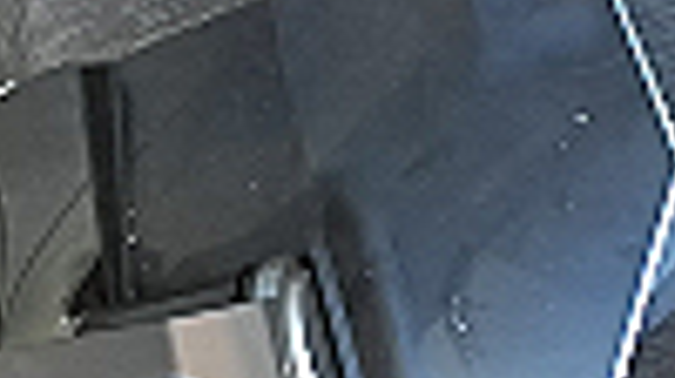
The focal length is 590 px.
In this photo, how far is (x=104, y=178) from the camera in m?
0.51

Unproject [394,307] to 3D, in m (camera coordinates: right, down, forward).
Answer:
(0.039, 0.081, 0.398)

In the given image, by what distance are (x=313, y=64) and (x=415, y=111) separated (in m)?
0.09

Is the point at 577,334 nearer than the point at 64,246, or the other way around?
the point at 577,334

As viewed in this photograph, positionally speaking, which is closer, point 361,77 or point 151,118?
point 361,77

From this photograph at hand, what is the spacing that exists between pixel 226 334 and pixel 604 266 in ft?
0.77

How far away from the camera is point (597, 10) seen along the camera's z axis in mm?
404

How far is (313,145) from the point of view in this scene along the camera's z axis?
0.45 m

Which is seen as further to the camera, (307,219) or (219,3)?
(219,3)

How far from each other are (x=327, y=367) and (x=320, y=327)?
0.03 m

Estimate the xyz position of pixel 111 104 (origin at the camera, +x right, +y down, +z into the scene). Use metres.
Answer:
(-0.211, -0.078, 0.548)

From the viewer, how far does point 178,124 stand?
52.7 cm

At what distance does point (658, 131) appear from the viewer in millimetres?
376

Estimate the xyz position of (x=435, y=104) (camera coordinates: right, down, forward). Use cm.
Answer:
(6.8, -5.8, 42.3)

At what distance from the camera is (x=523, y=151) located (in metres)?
0.40

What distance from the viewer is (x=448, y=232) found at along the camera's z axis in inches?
15.71

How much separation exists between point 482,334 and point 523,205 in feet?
0.29

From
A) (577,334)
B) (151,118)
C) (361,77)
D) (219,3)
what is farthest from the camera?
(219,3)

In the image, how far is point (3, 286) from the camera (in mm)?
501

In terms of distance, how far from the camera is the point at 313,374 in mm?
332

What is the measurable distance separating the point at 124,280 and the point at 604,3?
1.353 ft

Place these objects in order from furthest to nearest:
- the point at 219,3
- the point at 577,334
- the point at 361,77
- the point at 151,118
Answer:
the point at 219,3, the point at 151,118, the point at 361,77, the point at 577,334

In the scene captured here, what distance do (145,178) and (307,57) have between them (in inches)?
7.19
